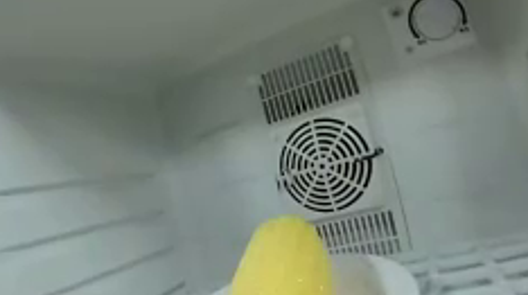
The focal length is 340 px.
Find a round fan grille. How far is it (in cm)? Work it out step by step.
Position in the image: (323, 165)
Opposite edges: (292, 131), (360, 200)
Span in the image = sqrt((360 - 292)^2 + (200 - 131)^2) = 97 px
Physical span ≈ 8.2 cm
Distance = focal length * physical span / span in the image = 340 * 8.2 / 97 = 28.7 cm
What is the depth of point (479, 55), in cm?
22.6
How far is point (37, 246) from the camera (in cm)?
21.4
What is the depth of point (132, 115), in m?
0.320
